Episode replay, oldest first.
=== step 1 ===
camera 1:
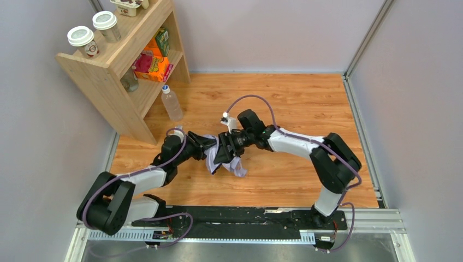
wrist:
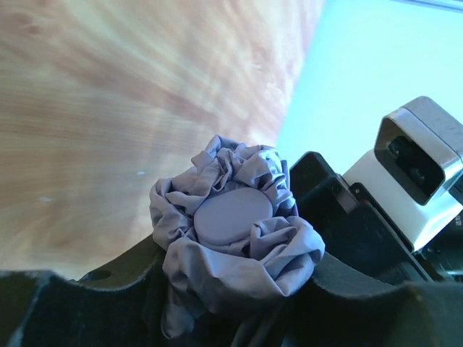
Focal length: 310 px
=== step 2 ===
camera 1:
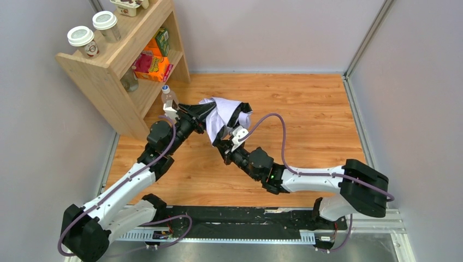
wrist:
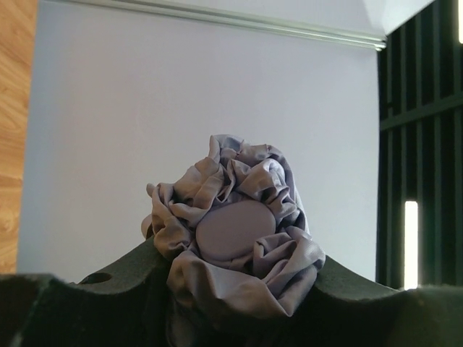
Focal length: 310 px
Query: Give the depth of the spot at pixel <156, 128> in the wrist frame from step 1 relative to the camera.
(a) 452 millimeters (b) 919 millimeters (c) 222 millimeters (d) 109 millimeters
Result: c
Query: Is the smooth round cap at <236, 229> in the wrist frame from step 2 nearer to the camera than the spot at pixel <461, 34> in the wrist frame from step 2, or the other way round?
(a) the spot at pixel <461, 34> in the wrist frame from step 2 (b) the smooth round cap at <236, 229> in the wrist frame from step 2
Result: b
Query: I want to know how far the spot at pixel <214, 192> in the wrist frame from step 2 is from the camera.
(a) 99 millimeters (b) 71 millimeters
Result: a
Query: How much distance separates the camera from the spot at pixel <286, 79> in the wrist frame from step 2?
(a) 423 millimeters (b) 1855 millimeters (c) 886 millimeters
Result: c
